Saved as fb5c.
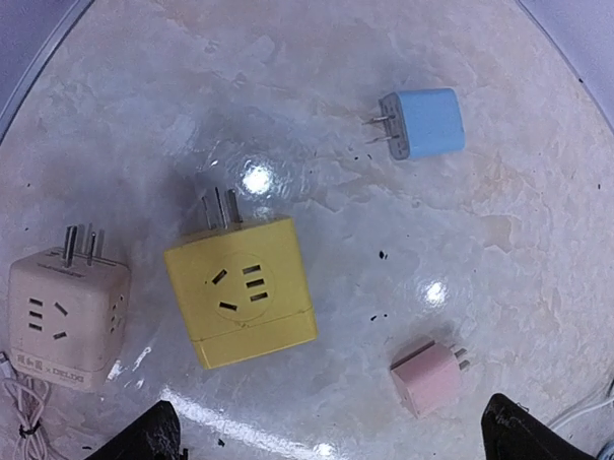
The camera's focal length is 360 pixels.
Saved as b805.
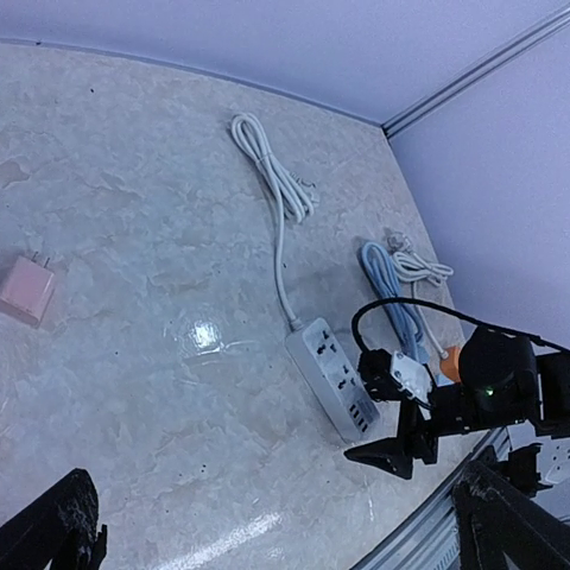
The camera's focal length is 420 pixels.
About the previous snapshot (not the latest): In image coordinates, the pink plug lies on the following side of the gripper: right.
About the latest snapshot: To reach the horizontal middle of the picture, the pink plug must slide right.
